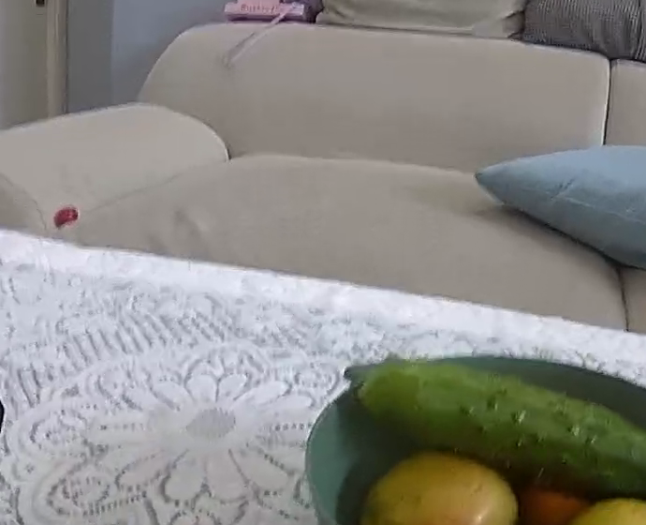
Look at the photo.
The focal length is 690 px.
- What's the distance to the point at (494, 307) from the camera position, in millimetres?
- 635 mm, roughly.
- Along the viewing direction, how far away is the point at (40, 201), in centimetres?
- Approximately 94.7 cm.
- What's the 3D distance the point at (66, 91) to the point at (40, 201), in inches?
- Somewhere around 92.1 in.
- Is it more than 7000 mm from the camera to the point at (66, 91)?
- no
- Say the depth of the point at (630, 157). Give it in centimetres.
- Looks like 84.7 cm.
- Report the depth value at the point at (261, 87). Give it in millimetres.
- I'd estimate 1434 mm.
